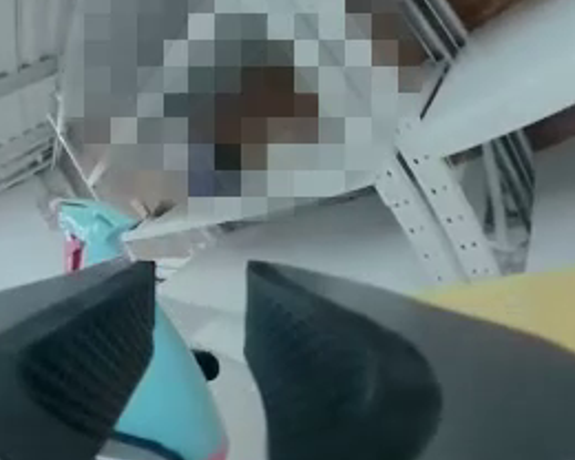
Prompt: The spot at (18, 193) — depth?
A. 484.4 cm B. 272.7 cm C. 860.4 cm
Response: A

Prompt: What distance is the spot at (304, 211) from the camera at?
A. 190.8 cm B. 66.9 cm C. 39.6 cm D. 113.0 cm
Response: A

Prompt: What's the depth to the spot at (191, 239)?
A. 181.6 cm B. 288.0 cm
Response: B

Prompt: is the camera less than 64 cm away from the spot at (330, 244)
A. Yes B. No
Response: B

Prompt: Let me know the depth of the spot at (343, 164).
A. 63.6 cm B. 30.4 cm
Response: A

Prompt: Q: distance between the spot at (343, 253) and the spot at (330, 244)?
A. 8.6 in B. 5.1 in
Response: B

